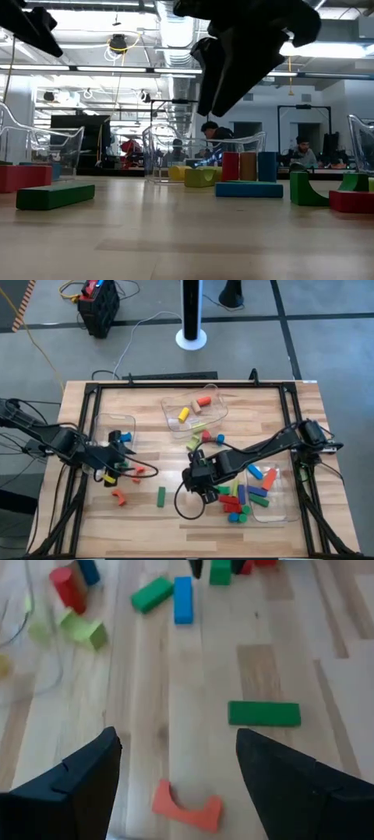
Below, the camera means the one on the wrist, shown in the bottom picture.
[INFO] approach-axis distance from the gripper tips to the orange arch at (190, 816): 87 mm
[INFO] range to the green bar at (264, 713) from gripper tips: 207 mm
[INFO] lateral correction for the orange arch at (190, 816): right
